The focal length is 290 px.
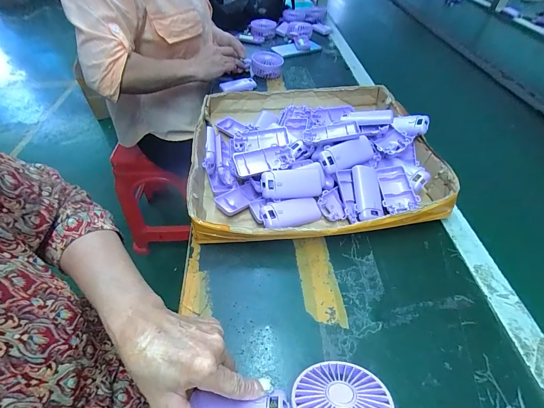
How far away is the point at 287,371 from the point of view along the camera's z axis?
0.32 metres

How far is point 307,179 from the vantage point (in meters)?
0.45

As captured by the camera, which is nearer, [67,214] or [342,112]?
[67,214]

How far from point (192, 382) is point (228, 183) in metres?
0.31

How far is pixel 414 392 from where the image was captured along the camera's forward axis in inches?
12.16

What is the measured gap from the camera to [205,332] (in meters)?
0.26

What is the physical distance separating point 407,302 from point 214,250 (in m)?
0.27

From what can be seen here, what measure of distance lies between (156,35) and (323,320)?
0.72m

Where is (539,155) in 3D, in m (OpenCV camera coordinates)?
(0.705, -0.128, 0.762)

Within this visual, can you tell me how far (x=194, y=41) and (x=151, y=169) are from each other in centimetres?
46.2

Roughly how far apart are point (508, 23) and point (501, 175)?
37.99 inches

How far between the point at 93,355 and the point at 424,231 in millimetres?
463

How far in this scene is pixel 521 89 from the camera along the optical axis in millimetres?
825

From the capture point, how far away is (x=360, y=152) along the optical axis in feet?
1.63

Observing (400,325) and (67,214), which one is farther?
(400,325)

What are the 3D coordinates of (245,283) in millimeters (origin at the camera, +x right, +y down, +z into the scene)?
(-36, 108, 393)

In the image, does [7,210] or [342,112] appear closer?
[7,210]

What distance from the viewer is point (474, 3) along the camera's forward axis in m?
1.53

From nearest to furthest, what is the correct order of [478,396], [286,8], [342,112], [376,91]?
[478,396] < [342,112] < [376,91] < [286,8]

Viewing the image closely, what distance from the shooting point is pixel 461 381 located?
31.8 centimetres

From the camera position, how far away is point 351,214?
0.45m

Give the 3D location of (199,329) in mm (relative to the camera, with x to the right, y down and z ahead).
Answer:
(-65, 112, 260)

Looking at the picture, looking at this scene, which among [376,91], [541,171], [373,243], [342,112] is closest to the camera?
[373,243]
